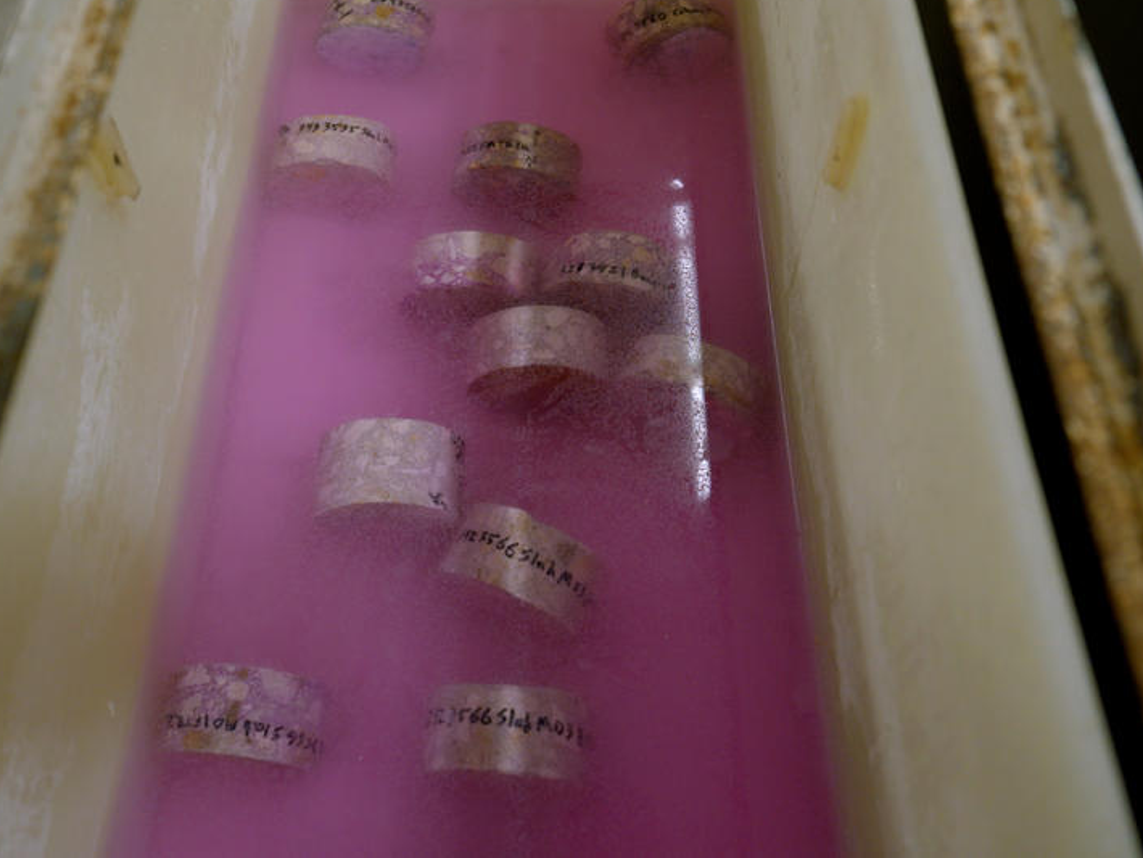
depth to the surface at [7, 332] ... 56.2 centimetres
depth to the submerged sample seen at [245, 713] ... 79.5 centimetres
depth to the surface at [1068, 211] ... 58.2 centimetres
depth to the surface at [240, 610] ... 89.7 centimetres
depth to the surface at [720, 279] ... 104.0 centimetres
